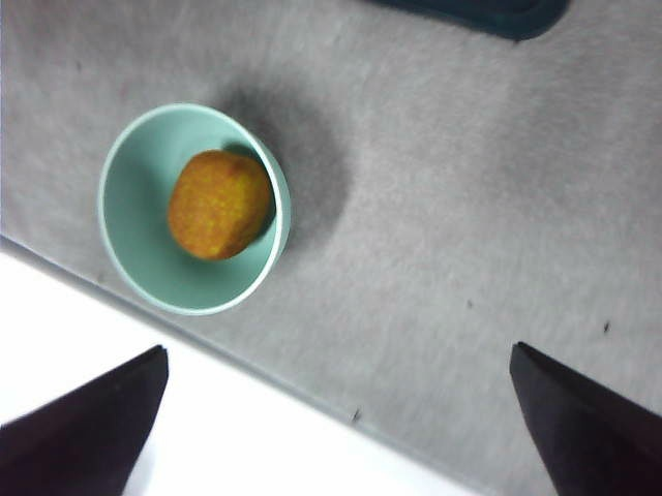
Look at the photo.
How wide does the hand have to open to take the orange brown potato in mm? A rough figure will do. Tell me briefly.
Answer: About 57 millimetres, judging by the image.
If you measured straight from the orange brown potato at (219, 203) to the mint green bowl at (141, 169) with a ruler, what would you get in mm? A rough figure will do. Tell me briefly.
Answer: Roughly 63 millimetres.
